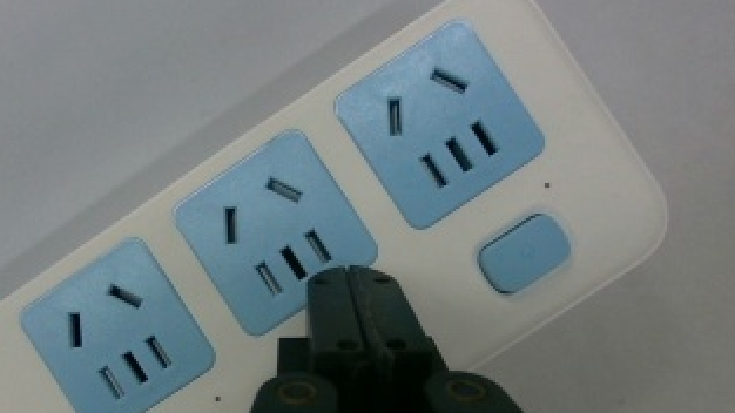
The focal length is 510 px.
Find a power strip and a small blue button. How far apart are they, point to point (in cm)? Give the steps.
Power strip: at (447, 172), depth ≈ 10.9 cm
Small blue button: at (529, 249), depth ≈ 10.7 cm
Difference across the image ≈ 2.4 cm
Depth difference = 10.9 - 10.7 = 0.2 cm
Total distance = sqrt(difference across the image^2 + depth difference^2) = sqrt(2.4^2 + 0.2^2) = 2.4 cm
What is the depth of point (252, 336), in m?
0.111
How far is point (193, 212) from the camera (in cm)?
11.2
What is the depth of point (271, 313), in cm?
11.1
